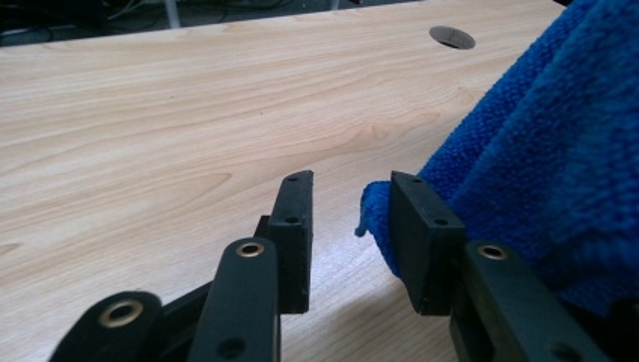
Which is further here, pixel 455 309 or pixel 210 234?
pixel 210 234

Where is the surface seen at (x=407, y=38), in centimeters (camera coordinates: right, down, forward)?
(8.9, -14.4, 32.9)

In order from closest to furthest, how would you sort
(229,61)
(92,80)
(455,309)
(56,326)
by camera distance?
1. (455,309)
2. (56,326)
3. (92,80)
4. (229,61)

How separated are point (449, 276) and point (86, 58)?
28.3cm

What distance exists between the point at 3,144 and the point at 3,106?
0.035m

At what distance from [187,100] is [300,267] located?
0.185 metres

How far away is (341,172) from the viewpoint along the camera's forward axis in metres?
0.199

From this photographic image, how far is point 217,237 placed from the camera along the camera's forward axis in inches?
6.32

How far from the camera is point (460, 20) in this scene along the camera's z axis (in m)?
0.377

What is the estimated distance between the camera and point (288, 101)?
0.779ft

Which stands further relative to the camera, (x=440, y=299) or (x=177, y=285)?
(x=177, y=285)

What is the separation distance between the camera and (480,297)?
2.38 inches

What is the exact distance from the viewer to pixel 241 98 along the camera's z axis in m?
0.233

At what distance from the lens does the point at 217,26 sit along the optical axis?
0.963 feet

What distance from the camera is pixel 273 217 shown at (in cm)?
7.9

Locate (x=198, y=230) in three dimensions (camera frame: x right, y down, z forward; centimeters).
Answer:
(-6.0, 2.4, 16.2)

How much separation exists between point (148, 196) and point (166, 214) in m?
0.016
